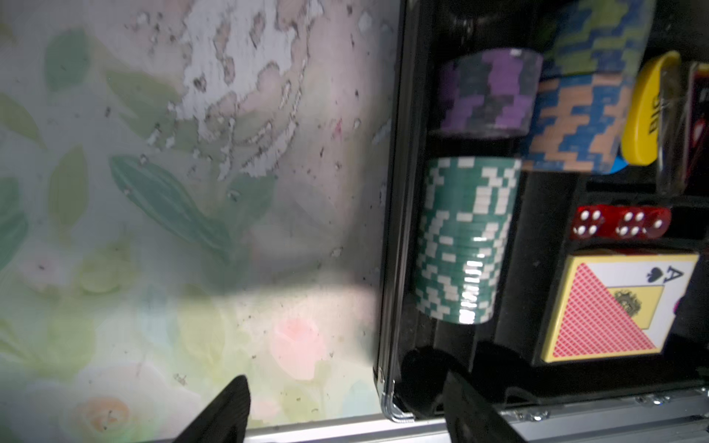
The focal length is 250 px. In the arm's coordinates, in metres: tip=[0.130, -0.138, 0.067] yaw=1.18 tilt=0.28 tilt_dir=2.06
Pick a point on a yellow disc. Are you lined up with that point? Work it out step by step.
Yellow disc: pixel (639, 146)
Where the gripper would land: (333, 294)
Offset right in the picture ≈ 0.143 m
Offset up in the picture ≈ 0.077 m
Picture right, in the arm's axes = (cos(yaw), sin(yaw)) = (cos(1.18), sin(1.18)) = (0.381, 0.925)
Picture up, in the arm's axes = (-sin(yaw), cos(yaw)) = (-0.925, 0.381)
Move = offset right * picture right + offset up * picture up = 0.143 * (0.381, 0.925) + 0.077 * (-0.925, 0.381) = (-0.017, 0.162) m
Goal = tip + move = (0.130, -0.138) + (-0.017, 0.162) = (0.113, 0.024) m
Distance to move = sqrt((-0.017)^2 + 0.162^2) = 0.163 m
Lined up (within 0.02 m)? 0.163 >= 0.02, so no
